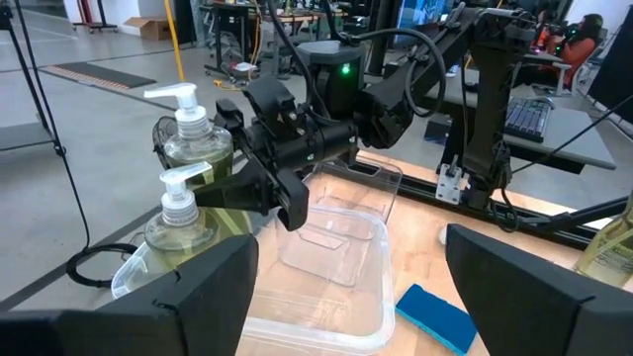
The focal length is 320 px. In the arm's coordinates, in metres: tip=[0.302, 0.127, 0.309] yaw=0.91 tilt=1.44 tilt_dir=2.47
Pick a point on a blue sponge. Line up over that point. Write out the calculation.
Blue sponge: pixel (436, 316)
Where the gripper would land: below the image
Error right in the image ≈ 0.184 m
Error up in the image ≈ 0.221 m
Image right, in the arm's axes = (cos(yaw), sin(yaw)) = (cos(0.91), sin(0.91)) = (0.614, 0.790)
Image up, in the arm's axes = (-sin(yaw), cos(yaw)) = (-0.790, 0.614)
Move = error right × image right + error up × image up = 0.184 × (0.614, 0.790) + 0.221 × (-0.790, 0.614) = (-0.062, 0.281) m
Goal = tip + move = (0.302, 0.127) + (-0.062, 0.281) = (0.240, 0.408) m
Distance to move = √((-0.062)² + 0.281²) = 0.288 m
Lined up already (within 0.02 m)? 0.288 ≥ 0.02, so no
